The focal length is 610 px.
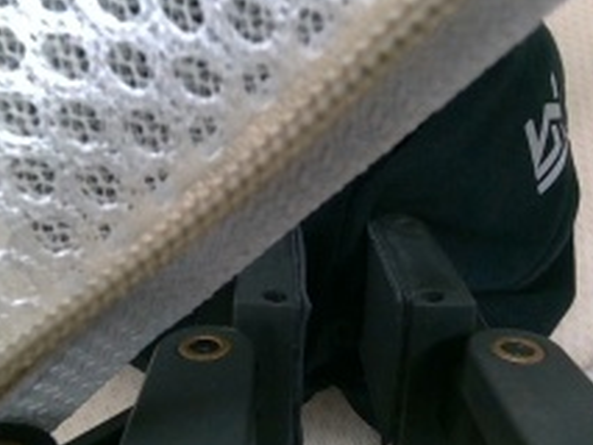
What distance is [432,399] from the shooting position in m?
0.082

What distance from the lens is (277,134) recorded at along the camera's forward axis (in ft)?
0.202

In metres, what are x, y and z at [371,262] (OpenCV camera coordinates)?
(0.012, 0.007, 0.096)

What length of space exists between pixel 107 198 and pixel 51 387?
0.070 feet

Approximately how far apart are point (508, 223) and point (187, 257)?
0.076 m

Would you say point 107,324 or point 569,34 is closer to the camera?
point 107,324

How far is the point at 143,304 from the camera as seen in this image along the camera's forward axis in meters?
0.069

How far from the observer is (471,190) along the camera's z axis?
0.370 feet

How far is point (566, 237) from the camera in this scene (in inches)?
5.19

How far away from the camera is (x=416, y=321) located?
0.078 metres

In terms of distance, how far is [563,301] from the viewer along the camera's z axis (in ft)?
0.445

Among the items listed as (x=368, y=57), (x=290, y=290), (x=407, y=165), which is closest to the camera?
(x=368, y=57)

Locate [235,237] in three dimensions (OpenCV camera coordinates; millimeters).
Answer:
(-7, 2, 69)

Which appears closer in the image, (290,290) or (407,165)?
(290,290)

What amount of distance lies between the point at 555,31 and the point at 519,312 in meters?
0.112

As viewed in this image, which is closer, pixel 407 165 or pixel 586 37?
pixel 407 165

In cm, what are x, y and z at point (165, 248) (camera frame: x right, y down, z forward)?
(-1.4, 0.3, 6.5)

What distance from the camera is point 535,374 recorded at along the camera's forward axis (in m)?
0.070

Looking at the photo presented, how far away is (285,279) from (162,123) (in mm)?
33

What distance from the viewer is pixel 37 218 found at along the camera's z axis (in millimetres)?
63

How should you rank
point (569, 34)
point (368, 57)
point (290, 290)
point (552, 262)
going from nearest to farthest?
point (368, 57)
point (290, 290)
point (552, 262)
point (569, 34)

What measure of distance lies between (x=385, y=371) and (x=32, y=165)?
2.12 inches

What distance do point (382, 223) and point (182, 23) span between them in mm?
54
